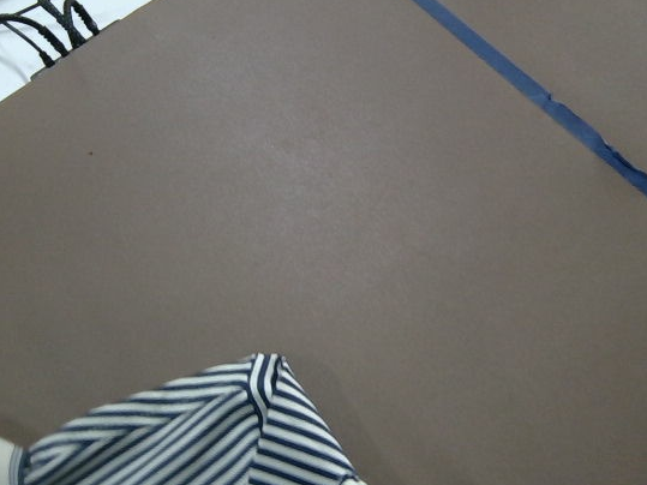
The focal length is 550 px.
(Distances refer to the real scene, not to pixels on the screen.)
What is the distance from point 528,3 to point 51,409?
0.343m

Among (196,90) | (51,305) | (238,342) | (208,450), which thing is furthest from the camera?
(196,90)

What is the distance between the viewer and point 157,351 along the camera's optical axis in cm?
27.2

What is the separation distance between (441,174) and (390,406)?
12.1cm

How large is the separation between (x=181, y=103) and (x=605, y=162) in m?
0.236

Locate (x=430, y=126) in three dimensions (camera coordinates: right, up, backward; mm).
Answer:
(58, 63, -305)

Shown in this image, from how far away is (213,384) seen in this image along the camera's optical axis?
0.836ft

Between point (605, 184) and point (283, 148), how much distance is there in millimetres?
166

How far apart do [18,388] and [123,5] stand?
1.211 ft

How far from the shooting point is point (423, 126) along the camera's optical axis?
0.306 m

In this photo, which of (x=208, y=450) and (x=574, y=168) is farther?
(x=574, y=168)

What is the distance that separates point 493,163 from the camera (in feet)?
0.956

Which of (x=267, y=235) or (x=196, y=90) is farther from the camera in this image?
(x=196, y=90)

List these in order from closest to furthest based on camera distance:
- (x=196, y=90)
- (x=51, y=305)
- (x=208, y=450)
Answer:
(x=208, y=450), (x=51, y=305), (x=196, y=90)

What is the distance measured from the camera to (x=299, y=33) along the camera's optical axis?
13.55 inches

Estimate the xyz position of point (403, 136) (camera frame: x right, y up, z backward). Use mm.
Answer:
(44, 58, -305)

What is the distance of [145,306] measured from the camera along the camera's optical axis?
28.3 cm

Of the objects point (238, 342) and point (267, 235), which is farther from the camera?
point (267, 235)

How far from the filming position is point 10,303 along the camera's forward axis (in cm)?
29.3

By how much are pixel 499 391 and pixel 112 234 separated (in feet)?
0.702

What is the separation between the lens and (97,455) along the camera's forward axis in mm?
251

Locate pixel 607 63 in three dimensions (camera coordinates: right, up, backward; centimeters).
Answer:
(15.4, 9.7, -30.7)

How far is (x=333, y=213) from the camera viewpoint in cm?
29.1
